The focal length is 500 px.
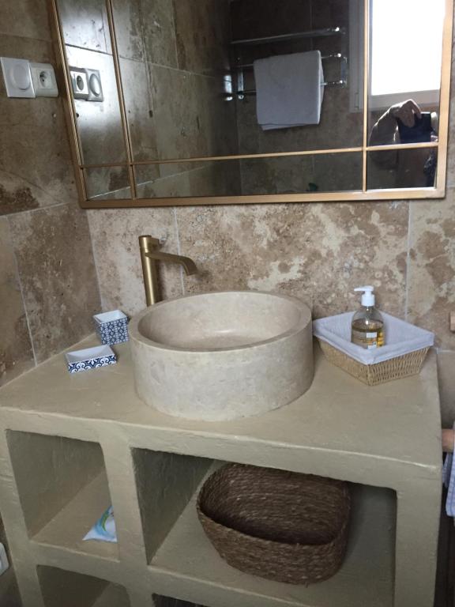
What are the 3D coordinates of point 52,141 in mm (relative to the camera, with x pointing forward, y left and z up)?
(1285, 453, 421)

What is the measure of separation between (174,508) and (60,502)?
1.04 ft

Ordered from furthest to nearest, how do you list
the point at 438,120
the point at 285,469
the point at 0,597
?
the point at 0,597 > the point at 438,120 > the point at 285,469

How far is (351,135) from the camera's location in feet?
3.73

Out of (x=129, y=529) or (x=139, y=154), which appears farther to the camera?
(x=139, y=154)

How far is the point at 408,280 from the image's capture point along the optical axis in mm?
1161

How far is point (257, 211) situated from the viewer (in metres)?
1.23

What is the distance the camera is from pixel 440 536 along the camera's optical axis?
1.28m

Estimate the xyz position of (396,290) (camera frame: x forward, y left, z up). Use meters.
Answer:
(1.18, -0.40, 0.03)

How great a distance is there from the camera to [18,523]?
1.16 m

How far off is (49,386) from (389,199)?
2.90ft

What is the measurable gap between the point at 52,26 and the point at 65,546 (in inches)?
49.8

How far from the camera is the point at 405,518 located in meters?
0.82

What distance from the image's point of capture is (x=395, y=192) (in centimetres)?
110

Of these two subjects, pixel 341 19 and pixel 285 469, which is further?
pixel 341 19

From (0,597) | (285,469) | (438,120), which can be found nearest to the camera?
(285,469)

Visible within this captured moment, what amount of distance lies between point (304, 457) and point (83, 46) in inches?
44.9

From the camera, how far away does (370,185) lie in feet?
3.70

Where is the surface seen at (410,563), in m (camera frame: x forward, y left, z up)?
(0.83, -0.31, -0.44)

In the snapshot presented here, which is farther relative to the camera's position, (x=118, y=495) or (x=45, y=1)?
(x=45, y=1)

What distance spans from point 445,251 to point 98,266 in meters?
0.93

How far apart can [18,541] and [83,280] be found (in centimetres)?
67

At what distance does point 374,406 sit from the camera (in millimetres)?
960
